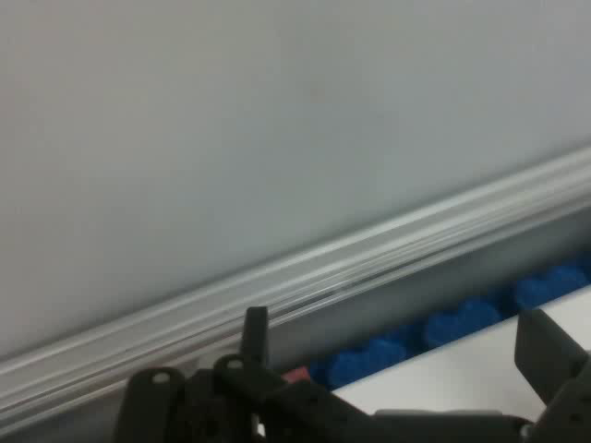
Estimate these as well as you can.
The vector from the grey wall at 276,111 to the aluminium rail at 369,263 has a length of 8.5in.
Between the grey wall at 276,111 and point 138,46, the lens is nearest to point 138,46.
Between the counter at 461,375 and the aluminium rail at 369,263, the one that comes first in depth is the counter.
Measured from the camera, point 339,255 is 25.5in away.
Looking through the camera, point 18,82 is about 17.7in away.
